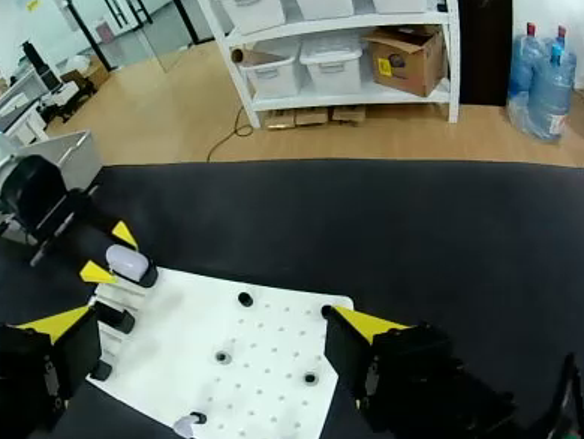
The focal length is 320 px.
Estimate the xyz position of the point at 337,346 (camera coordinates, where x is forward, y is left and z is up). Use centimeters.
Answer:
(10.0, -1.7, -4.2)

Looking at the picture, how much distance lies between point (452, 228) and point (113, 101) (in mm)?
3459

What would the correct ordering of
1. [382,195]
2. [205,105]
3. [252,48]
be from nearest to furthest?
[382,195]
[252,48]
[205,105]

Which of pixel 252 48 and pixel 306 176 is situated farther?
pixel 252 48

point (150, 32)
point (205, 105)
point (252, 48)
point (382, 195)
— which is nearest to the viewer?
point (382, 195)

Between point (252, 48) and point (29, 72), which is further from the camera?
point (29, 72)

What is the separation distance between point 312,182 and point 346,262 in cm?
12.2

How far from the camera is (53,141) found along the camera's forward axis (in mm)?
529

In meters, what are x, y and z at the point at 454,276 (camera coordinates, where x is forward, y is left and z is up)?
(0.271, -0.157, -0.055)

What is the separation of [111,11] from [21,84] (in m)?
1.512

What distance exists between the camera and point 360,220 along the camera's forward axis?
1.105ft

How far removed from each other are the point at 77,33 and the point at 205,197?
14.944 feet

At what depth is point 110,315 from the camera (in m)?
0.286

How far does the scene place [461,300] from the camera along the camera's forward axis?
0.839 ft

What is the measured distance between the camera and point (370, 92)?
1.512m

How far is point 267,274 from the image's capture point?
0.321 meters

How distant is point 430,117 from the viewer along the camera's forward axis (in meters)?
1.551

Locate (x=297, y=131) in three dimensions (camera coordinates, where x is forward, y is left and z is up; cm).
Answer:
(171.8, -3.9, 48.7)

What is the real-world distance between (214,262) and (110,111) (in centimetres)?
305.9

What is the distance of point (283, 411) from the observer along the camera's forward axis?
0.224 m

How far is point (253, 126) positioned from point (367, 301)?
1695mm

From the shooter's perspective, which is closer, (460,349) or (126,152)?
(460,349)

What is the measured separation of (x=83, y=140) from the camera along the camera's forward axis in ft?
1.544
